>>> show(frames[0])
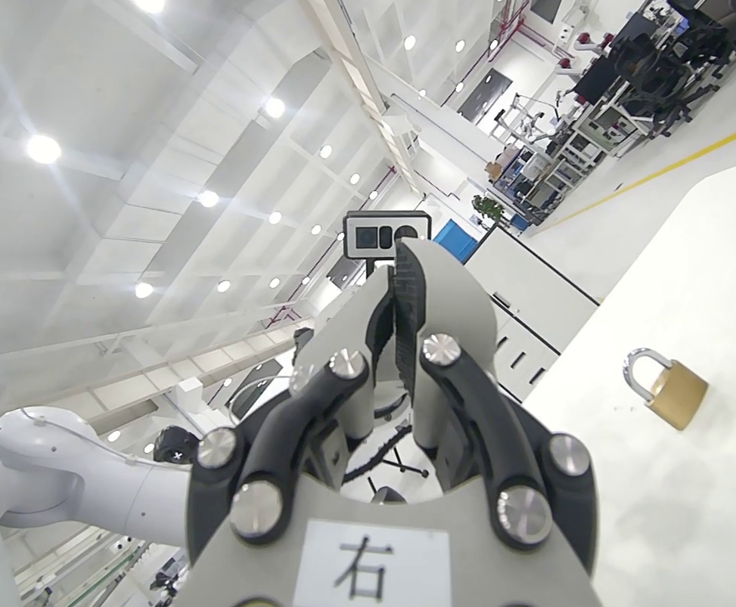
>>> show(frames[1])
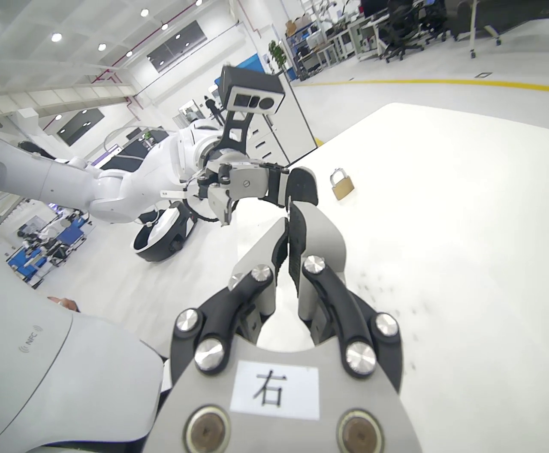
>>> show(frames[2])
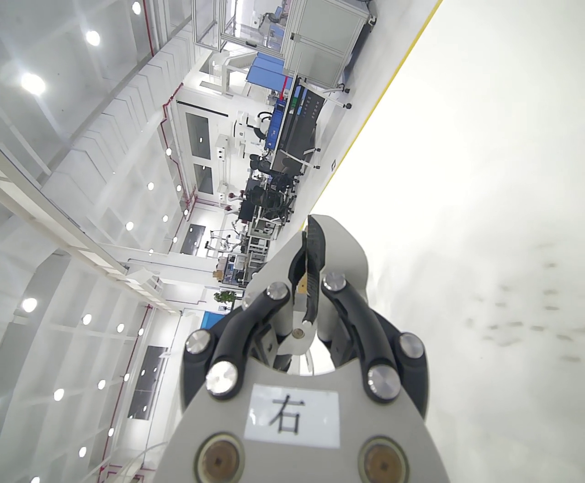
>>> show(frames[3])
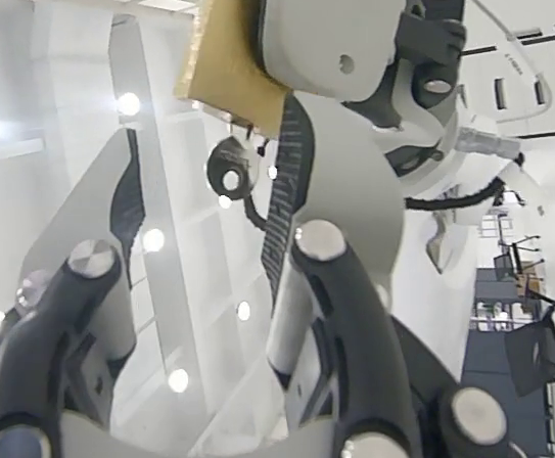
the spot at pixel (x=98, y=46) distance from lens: 3.8 m.
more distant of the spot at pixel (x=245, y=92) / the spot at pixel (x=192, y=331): The spot at pixel (x=192, y=331).
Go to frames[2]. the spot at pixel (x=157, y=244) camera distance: 5.4 m.
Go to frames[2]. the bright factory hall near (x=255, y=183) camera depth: 5.0 m.
